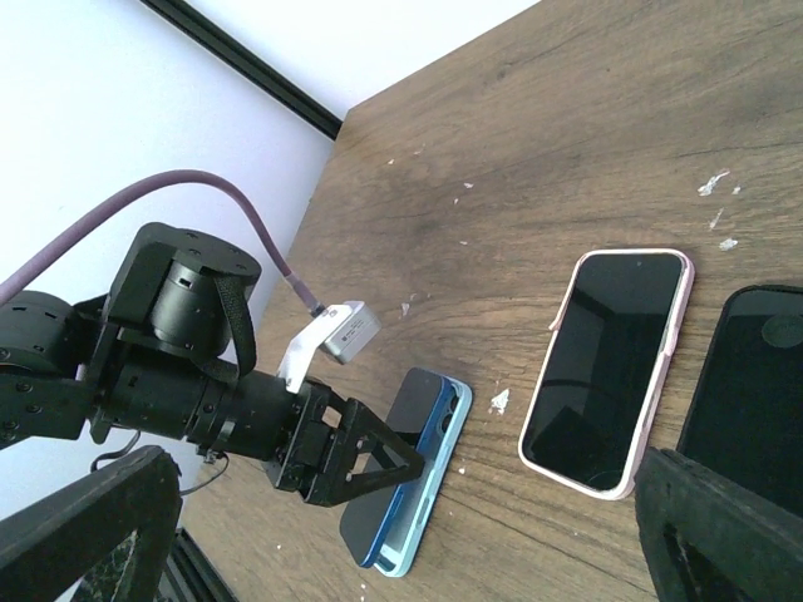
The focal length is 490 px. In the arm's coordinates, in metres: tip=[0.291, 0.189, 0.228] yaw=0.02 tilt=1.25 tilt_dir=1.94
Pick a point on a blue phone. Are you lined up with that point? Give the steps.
Blue phone: pixel (405, 533)
Spot straight below the gripper: (762, 593)
Error right in the image ≈ -0.206 m
Error up in the image ≈ 0.054 m
Image right, in the arm's axes = (cos(yaw), sin(yaw)) = (cos(0.02), sin(0.02)) = (1.000, 0.020)
Image up, in the arm's axes = (-sin(yaw), cos(yaw)) = (-0.020, 1.000)
Move = error right × image right + error up × image up = -0.206 × (1.000, 0.020) + 0.054 × (-0.020, 1.000) = (-0.207, 0.050) m
New position = tip + move = (0.291, 0.189) + (-0.207, 0.050) = (0.084, 0.239) m
Length of the move = √((-0.207)² + 0.050²) = 0.213 m
Lined up (within 0.02 m)? 0.213 ≥ 0.02, so no
